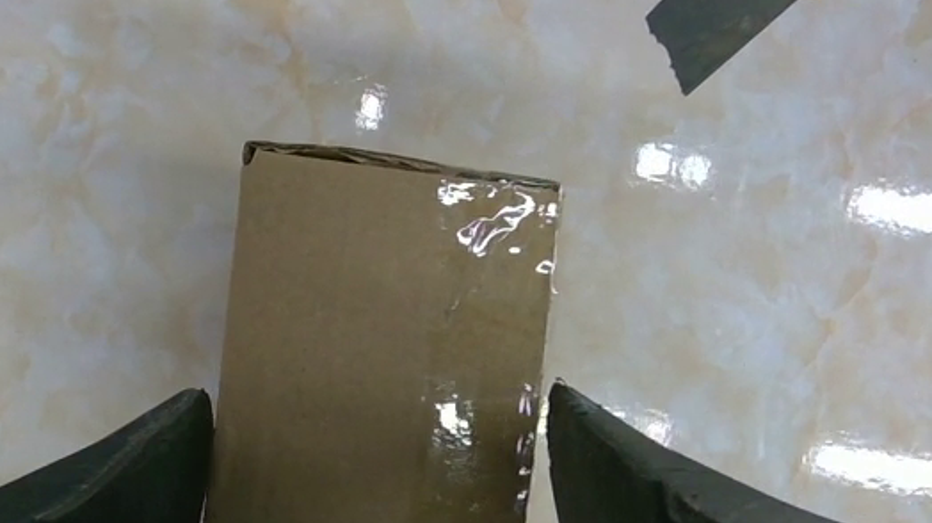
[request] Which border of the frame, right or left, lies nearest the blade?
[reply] right
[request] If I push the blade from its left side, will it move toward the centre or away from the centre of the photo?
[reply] away from the centre
